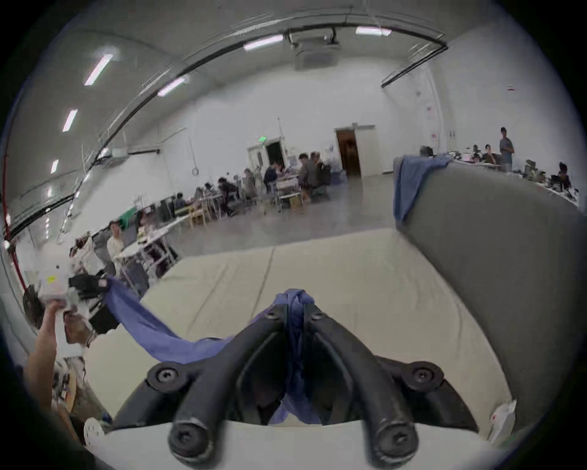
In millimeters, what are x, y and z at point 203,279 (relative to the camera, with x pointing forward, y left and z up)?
(1090, 631, -312)

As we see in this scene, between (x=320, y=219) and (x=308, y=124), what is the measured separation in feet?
15.890

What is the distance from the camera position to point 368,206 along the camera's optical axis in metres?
3.345

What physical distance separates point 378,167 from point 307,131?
3226 mm

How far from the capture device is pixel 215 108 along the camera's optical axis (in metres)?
5.757

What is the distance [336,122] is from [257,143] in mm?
3236

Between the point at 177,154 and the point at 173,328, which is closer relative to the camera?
the point at 173,328

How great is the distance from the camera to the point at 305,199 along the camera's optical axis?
428.4 cm

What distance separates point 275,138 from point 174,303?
6824 mm

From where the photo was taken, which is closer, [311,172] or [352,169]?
[311,172]

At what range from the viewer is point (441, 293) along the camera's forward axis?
1.764ft

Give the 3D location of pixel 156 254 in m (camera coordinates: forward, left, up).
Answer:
(1.679, 1.666, -0.230)

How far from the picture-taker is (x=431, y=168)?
1.871ft

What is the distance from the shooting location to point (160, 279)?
3.969ft

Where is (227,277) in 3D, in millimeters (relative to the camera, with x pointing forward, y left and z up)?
(1070, 433, -275)

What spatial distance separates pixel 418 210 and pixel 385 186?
447.5 cm

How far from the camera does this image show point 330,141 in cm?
607.8

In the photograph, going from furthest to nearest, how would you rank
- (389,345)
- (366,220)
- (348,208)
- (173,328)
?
(348,208)
(366,220)
(173,328)
(389,345)

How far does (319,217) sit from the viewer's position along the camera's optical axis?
331.3 centimetres

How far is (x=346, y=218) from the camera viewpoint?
2983mm

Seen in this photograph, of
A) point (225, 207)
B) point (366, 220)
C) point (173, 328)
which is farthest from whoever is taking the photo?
point (225, 207)

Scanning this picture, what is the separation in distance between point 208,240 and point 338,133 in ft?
19.672
